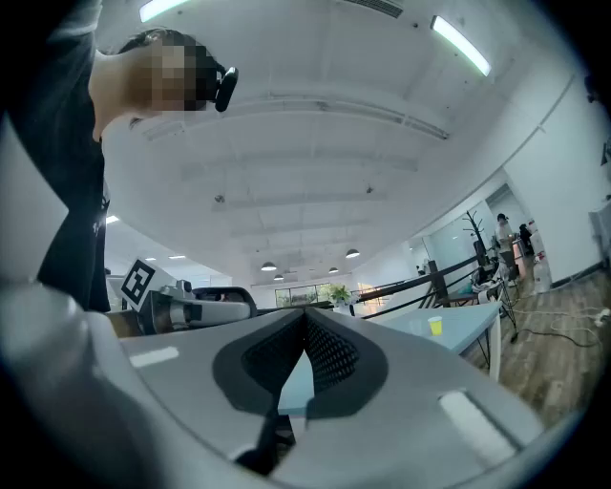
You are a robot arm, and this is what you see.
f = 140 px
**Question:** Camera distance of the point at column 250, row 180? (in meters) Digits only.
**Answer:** 3.08

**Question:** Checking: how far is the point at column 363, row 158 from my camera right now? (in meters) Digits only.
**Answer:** 2.92

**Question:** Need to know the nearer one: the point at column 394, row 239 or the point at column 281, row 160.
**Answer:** point at column 281, row 160

